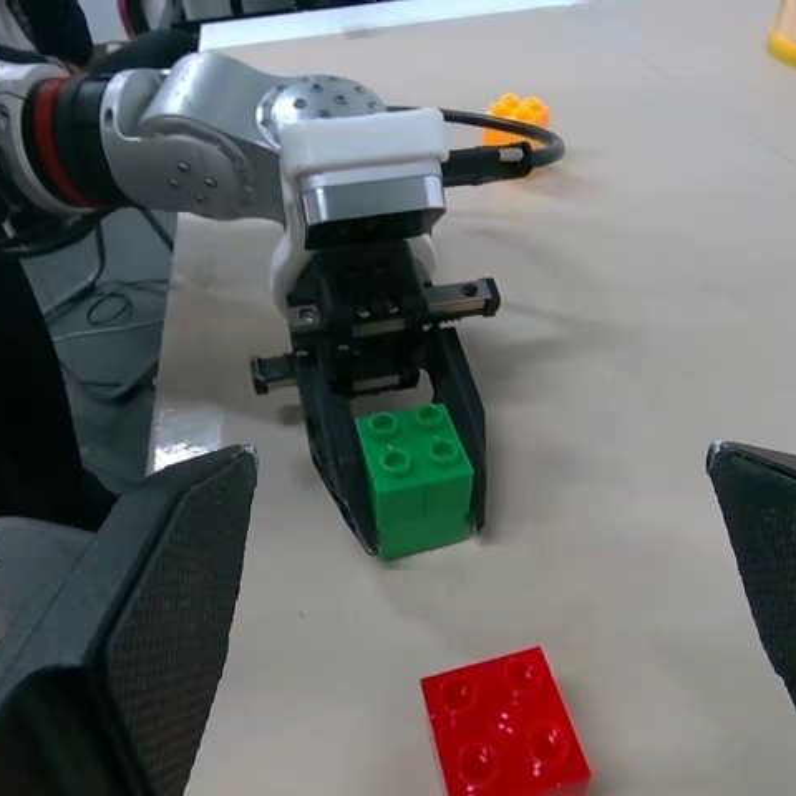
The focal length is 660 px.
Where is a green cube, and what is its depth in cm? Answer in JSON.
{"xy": [420, 473], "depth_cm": 19.1}
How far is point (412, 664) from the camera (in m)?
0.186
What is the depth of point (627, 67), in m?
0.543
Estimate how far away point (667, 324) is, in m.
0.288
